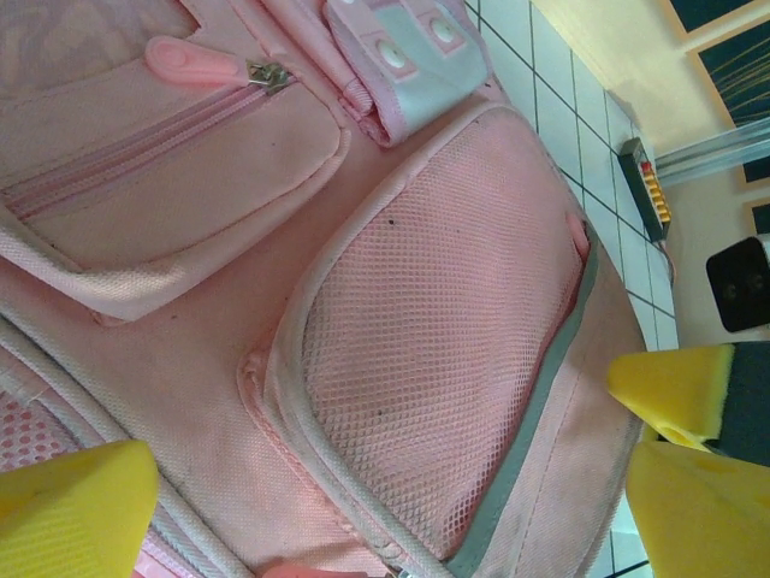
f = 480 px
the grey-green strip along-axis offset from fingertips: 1.4 centimetres
fingertip advance needed to reach the bag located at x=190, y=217: 6.8 centimetres
sideways and up-down TCP shift to the grey-green strip: right by 2.1 centimetres, down by 5.0 centimetres
lateral and vertical gripper move to the bag: left by 5.9 centimetres, up by 2.9 centimetres
